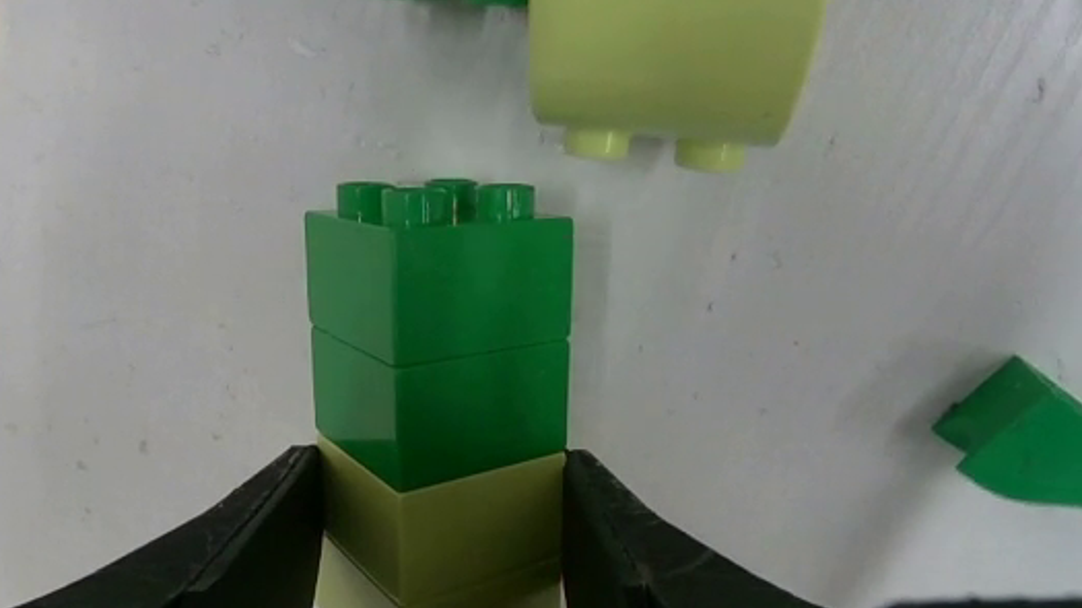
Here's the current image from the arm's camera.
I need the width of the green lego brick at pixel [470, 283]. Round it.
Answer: 1in
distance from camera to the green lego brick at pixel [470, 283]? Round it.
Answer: 5in
